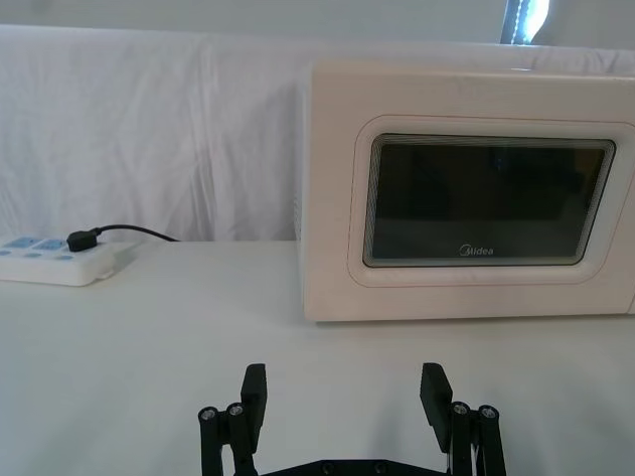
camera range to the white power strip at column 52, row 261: 47.5 centimetres
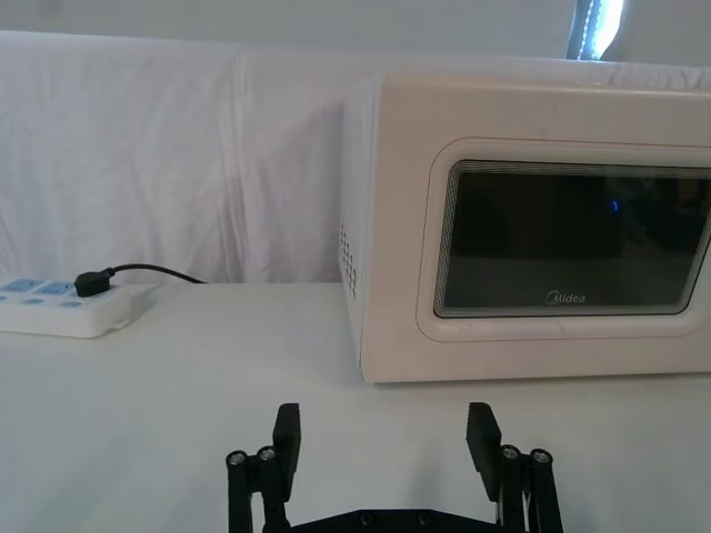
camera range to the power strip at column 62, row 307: 43.9 centimetres
